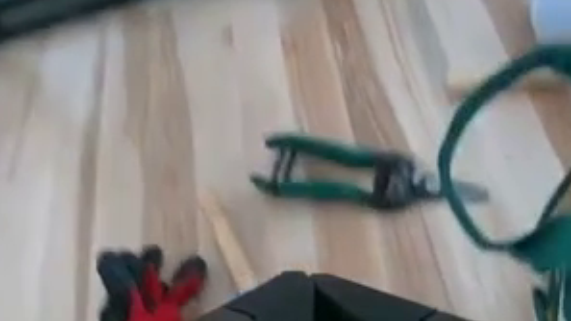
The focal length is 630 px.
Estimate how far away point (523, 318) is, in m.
0.376
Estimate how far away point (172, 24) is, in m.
0.632
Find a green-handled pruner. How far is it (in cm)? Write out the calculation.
Position in the image: (406, 183)
Opposite edges: (273, 163), (439, 184)
Apparent size = sqrt((439 - 273)^2 + (184 - 163)^2) = 167 px
Physical size ≈ 12.5 cm
Distance from the camera = focal length * physical size / apparent size = 630 * 12.5 / 167 = 47.2 cm
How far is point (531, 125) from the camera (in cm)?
44.9
